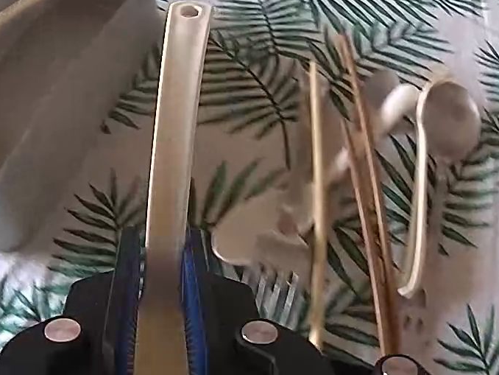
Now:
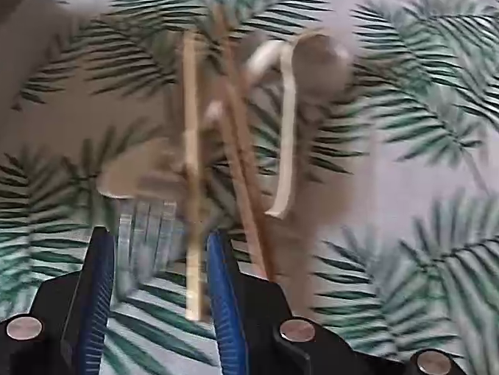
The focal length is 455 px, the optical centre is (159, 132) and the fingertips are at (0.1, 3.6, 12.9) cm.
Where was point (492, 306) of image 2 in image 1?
out of view
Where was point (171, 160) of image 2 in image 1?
[295, 219]
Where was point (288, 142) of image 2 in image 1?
[420, 207]
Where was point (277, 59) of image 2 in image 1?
[412, 107]
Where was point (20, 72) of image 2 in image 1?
[112, 87]
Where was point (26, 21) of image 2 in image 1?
[123, 27]
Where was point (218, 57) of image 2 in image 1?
[342, 96]
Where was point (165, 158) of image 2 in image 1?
[288, 215]
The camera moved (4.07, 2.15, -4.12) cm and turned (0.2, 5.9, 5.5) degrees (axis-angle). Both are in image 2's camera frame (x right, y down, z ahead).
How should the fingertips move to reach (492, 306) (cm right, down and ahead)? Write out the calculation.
Same point in image 1: out of view, so can't triangulate
Depth by eye ≈ 18.4 cm
Right of the camera ≈ 18.0 cm
Down from the camera ≈ 9.5 cm
Offset = (right, down, depth) - fingertips = (18.0, 9.5, 18.4) - (0.1, 3.6, 12.9) = (17.9, 5.9, 5.5) cm
Between the fingers? no
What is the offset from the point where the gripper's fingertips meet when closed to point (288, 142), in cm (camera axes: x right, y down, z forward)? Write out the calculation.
Same point in image 1: (420, 207)
Lens distortion: too large to triangulate
Depth by eye ≈ 25.5 cm
Right of the camera ≈ 7.4 cm
Down from the camera ≈ 0.6 cm
Offset = (right, down, depth) - fingertips = (7.4, 0.6, 25.5) - (0.1, 3.6, 12.9) = (7.3, -3.0, 12.6) cm
Between the fingers? no
